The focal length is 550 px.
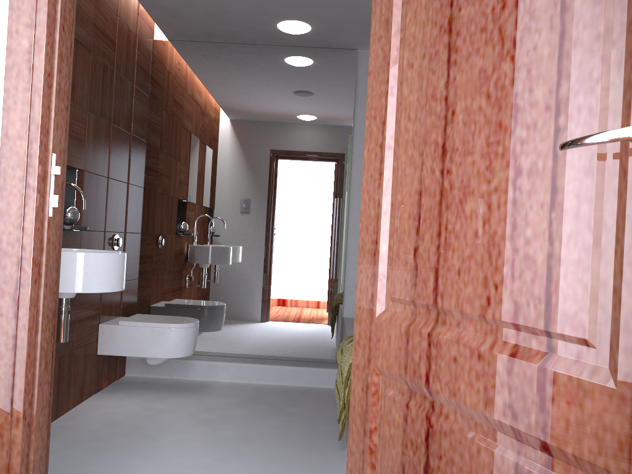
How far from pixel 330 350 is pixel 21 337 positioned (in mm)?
2813

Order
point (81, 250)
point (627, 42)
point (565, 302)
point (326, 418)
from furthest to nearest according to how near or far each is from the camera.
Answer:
point (326, 418), point (81, 250), point (565, 302), point (627, 42)

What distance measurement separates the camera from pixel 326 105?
3815 mm

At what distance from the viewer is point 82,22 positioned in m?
2.78

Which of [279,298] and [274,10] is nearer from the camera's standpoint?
[274,10]

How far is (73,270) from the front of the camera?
222cm

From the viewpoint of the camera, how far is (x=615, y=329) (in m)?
0.59

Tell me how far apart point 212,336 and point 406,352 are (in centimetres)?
304

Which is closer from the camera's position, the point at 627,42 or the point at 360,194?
the point at 627,42

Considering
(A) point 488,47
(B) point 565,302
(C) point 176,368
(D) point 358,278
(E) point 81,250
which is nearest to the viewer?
(B) point 565,302

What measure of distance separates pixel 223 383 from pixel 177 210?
48.1 inches

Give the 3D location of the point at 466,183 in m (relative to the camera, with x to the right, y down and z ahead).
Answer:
(0.23, -0.08, 0.83)

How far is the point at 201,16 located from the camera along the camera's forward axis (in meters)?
3.41

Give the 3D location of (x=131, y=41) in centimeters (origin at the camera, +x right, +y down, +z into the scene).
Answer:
(-116, -123, 345)

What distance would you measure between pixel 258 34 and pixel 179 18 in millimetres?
517

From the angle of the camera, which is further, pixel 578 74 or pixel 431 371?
pixel 431 371

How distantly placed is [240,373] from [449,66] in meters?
3.09

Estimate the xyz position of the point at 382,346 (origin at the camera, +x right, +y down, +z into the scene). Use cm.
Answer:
(12, 20, 102)

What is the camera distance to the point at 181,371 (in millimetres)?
3653

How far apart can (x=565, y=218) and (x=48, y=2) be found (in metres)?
1.10

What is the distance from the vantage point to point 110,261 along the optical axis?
7.60 ft

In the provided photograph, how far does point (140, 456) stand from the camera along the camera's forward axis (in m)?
2.36

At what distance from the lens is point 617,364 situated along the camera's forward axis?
1.92 feet
